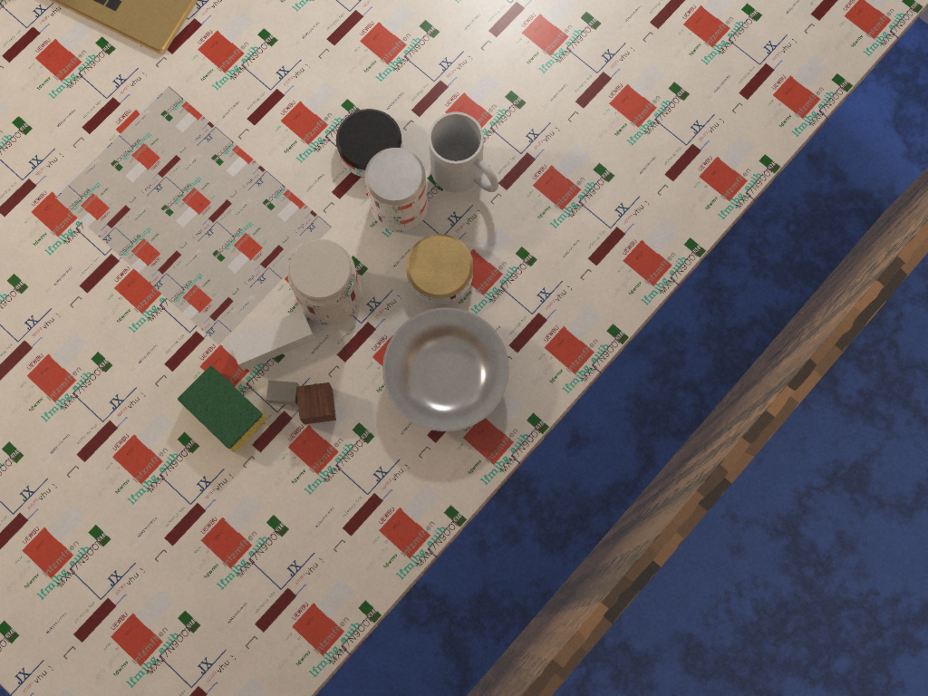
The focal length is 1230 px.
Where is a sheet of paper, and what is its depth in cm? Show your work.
Pixel: (192, 214)
Endpoints: (114, 141), (275, 286)
Size in the image = sqrt((275 - 114)**2 + (286 - 141)**2) = 217 px
True size ~ 29.5 cm
Distance = focal length * true size / size in the image = 1230 * 29.5 / 217 = 167.2 cm
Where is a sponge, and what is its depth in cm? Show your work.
Pixel: (222, 409)
Endpoints: (194, 381), (250, 436)
Size in the image = sqrt((250 - 194)**2 + (436 - 381)**2) = 78 px
True size ~ 9.7 cm
Distance = focal length * true size / size in the image = 1230 * 9.7 / 78 = 153.0 cm
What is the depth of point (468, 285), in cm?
155.9
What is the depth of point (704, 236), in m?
1.59
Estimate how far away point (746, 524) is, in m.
2.30
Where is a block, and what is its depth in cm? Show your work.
Pixel: (315, 403)
Endpoints: (313, 384), (318, 422)
Size in the image = sqrt((318 - 313)**2 + (422 - 384)**2) = 38 px
True size ~ 4.7 cm
Distance = focal length * true size / size in the image = 1230 * 4.7 / 38 = 152.1 cm
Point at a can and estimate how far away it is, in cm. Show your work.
Pixel: (365, 138)
Endpoints: (340, 159), (393, 117)
Size in the image = sqrt((393 - 340)**2 + (159 - 117)**2) = 68 px
True size ~ 8.7 cm
Distance = focal length * true size / size in the image = 1230 * 8.7 / 68 = 157.4 cm
